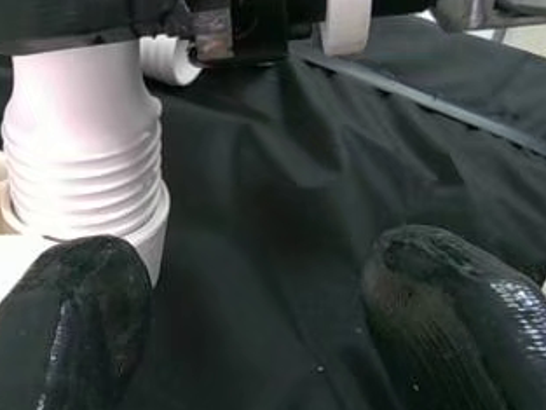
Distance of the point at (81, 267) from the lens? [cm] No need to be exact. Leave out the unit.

8

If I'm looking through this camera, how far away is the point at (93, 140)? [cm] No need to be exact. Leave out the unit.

20

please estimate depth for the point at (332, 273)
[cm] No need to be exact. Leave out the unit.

28

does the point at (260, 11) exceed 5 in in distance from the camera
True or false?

true

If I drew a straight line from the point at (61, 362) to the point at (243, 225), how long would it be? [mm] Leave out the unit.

233

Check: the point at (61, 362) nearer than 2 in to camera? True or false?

false

